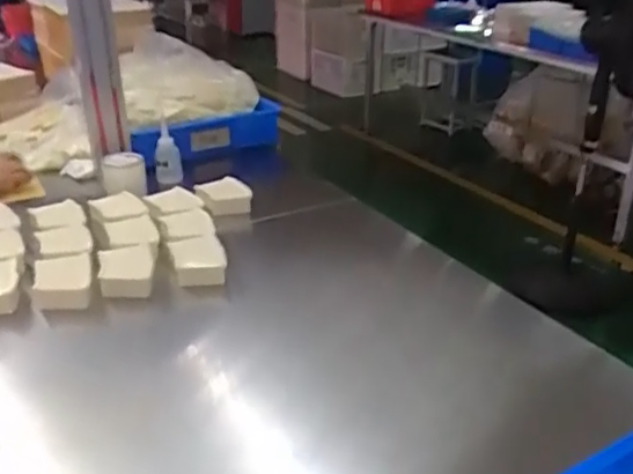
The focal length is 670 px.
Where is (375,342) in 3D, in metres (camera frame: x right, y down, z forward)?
(0.122, 0.219, 1.392)

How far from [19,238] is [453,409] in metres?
0.874

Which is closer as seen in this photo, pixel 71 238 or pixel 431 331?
pixel 71 238

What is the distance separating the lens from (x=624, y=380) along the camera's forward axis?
1.186m

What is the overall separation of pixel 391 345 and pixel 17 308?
2.276ft

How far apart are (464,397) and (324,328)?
310 mm

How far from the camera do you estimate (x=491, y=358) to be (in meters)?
1.246

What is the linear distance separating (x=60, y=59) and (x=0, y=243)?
1132 millimetres

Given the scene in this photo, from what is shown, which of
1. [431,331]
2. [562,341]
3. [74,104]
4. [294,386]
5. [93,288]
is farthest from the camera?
[74,104]

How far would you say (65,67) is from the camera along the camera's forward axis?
6.816 ft

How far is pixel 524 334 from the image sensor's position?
47.95 inches

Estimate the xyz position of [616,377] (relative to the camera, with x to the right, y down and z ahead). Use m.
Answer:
(0.538, 0.253, 1.189)

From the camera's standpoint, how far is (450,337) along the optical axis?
1.300 meters

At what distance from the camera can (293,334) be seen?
1415 mm

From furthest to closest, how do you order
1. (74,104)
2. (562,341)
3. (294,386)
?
(74,104)
(294,386)
(562,341)

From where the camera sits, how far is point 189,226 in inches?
48.83

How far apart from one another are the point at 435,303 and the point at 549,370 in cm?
24.5

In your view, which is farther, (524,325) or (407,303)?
(407,303)

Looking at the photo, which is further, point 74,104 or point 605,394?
point 74,104

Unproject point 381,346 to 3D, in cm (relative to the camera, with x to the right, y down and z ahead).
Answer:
(13.4, 22.5, 138.5)

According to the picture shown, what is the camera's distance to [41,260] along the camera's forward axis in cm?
110.7

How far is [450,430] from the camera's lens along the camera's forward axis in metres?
1.364

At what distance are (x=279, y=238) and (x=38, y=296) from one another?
45.0cm
